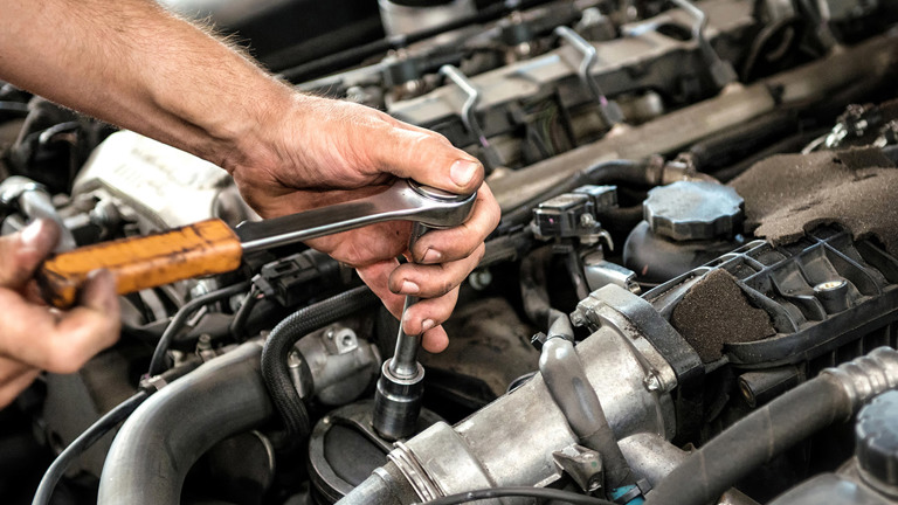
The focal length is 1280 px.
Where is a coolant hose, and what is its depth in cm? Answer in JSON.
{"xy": [581, 401], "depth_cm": 69.4}
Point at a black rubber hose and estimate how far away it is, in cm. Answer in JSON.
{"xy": [287, 344], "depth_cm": 81.0}
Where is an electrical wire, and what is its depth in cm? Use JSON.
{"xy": [182, 320], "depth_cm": 88.3}
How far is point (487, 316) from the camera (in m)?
0.94
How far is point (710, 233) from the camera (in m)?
0.83
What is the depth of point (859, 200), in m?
0.81
